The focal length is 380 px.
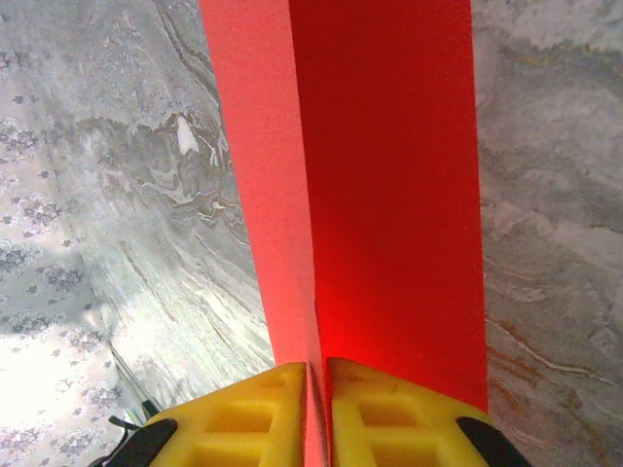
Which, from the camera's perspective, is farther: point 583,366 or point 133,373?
point 133,373

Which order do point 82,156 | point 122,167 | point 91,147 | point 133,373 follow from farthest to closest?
point 133,373
point 82,156
point 91,147
point 122,167

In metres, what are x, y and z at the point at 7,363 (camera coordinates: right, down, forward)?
(-0.482, 0.204, 0.594)

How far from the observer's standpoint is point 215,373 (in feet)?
0.82

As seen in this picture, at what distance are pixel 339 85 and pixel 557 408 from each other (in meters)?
0.08

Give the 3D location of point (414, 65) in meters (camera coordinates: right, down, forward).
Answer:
(0.020, -0.033, 0.074)

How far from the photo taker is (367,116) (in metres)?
0.08

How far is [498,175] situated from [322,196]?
0.124 feet

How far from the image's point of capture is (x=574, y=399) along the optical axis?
2.98 inches

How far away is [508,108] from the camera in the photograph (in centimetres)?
7.0

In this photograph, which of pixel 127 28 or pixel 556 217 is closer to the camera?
pixel 556 217

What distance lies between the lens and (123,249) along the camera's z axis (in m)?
0.36

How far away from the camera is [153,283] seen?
0.31m

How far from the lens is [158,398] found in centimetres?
45.9

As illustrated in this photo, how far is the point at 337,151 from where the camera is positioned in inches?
3.39

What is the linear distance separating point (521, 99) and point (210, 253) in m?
0.16

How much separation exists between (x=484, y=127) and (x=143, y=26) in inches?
6.91
